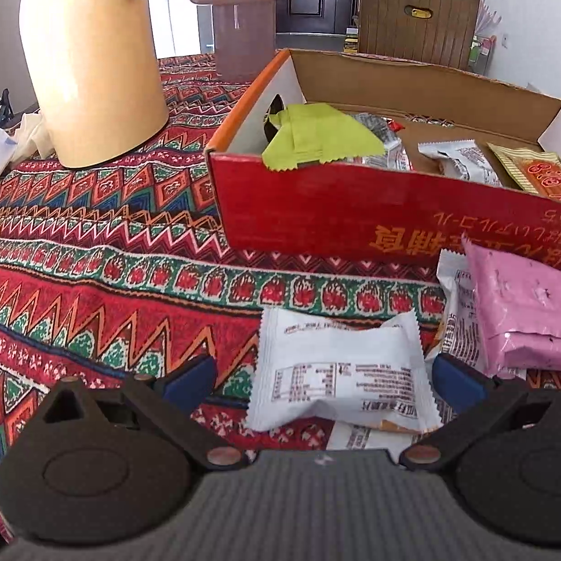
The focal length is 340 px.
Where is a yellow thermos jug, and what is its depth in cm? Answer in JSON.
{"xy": [88, 61], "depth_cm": 19.8}
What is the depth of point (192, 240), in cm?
21.0
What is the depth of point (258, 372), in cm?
14.6
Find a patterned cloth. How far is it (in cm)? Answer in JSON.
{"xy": [102, 252], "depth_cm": 19.4}
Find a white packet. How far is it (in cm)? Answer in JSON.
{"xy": [343, 375], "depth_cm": 13.5}
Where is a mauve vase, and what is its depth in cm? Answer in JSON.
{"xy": [243, 20], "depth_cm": 34.6}
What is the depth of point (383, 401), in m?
0.13
